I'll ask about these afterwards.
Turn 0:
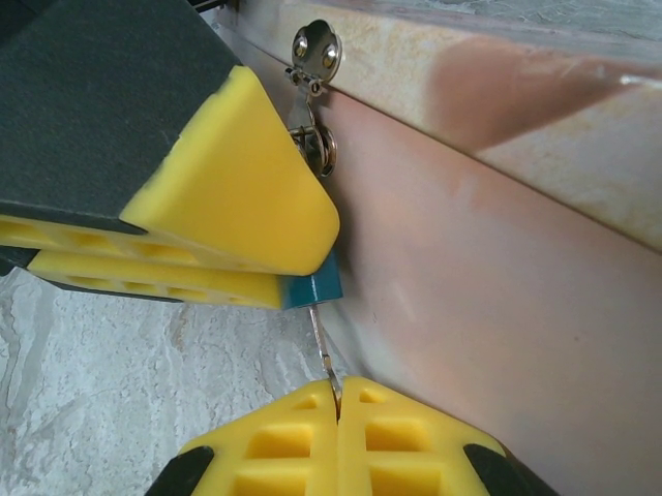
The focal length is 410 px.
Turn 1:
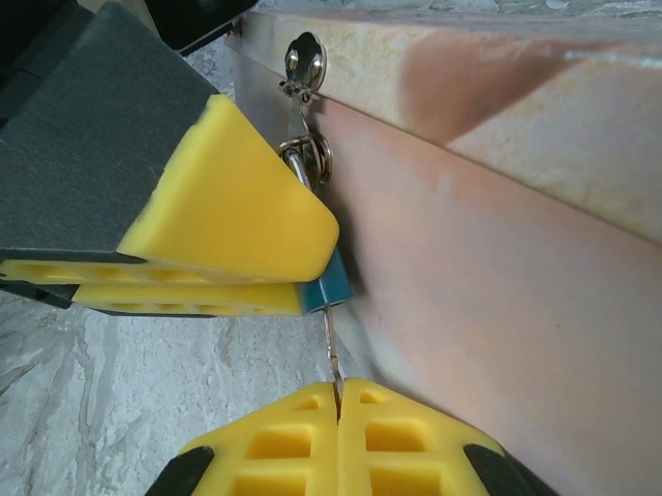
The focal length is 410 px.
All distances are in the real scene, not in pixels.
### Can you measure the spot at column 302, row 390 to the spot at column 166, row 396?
18.5cm.

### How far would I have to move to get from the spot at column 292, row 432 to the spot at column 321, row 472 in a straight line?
1.5cm.

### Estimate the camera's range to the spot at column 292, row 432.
7.2cm.

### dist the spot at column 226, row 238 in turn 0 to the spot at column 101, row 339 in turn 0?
22.1cm.

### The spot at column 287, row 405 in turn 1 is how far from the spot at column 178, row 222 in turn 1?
4.0cm.

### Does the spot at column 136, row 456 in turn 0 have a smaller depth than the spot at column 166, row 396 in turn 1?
Yes.

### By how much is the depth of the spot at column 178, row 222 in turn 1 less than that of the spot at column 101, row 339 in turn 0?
17.3cm.

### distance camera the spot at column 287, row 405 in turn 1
7.9cm.

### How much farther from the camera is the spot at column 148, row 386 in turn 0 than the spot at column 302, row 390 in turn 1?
12.9cm.

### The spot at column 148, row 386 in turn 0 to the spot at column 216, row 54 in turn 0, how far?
20.0cm.

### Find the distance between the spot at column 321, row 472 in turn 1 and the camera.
5.8cm.

